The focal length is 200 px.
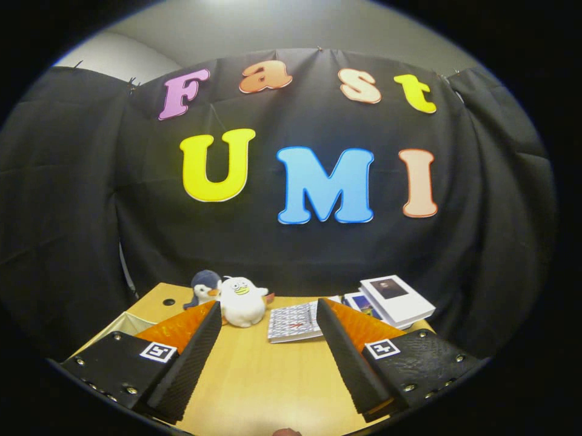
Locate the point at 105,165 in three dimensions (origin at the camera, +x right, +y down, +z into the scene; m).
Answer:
(-0.883, -0.314, 0.616)

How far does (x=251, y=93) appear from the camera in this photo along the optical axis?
0.643 m

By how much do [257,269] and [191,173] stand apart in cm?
52.3

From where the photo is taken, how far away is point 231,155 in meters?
0.689

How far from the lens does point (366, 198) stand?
68.5 cm

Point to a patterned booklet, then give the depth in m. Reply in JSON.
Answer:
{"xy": [293, 321], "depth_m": 0.540}

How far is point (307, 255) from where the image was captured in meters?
0.739

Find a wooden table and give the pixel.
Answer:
[264,375]

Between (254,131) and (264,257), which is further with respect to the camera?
(264,257)

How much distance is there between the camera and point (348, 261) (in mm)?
732

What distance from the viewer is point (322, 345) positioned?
47.4 cm

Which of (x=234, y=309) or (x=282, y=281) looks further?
(x=282, y=281)

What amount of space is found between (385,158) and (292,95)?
44.4cm

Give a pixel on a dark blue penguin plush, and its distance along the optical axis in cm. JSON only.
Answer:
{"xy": [204, 287], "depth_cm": 52.0}

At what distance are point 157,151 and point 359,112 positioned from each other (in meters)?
0.866

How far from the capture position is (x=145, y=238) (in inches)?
31.09

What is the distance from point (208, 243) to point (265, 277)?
28.4 cm

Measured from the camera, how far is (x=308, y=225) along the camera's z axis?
71.8cm

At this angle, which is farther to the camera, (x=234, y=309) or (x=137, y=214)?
(x=137, y=214)

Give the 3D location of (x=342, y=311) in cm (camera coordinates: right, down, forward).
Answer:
(3.7, 7.4, 12.1)

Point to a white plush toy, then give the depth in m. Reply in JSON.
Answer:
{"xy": [242, 300], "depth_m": 0.559}
